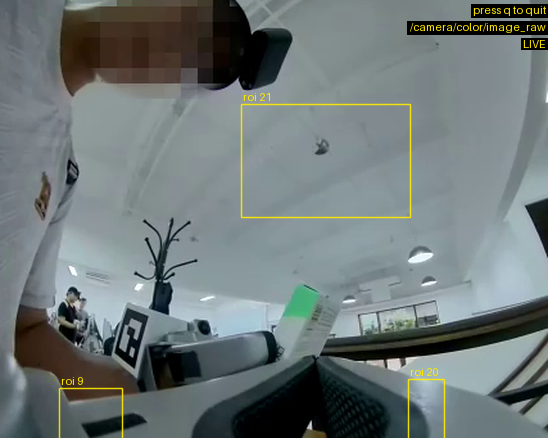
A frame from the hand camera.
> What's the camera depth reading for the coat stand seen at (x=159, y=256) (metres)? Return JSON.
{"value_m": 1.23}
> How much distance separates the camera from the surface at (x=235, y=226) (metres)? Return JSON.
{"value_m": 5.07}
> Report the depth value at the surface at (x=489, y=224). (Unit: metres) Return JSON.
{"value_m": 2.18}
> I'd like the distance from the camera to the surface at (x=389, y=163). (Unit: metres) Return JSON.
{"value_m": 3.31}
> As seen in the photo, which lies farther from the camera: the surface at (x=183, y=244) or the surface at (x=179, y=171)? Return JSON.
{"value": "surface at (x=183, y=244)"}
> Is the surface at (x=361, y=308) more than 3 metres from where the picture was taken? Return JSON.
{"value": true}
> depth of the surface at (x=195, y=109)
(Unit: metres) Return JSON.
{"value_m": 2.82}
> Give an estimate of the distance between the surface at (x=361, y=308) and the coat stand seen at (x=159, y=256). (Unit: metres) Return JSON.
{"value_m": 7.65}
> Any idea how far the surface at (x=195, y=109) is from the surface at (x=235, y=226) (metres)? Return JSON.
{"value_m": 2.92}
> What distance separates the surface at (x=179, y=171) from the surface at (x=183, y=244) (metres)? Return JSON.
{"value_m": 2.66}
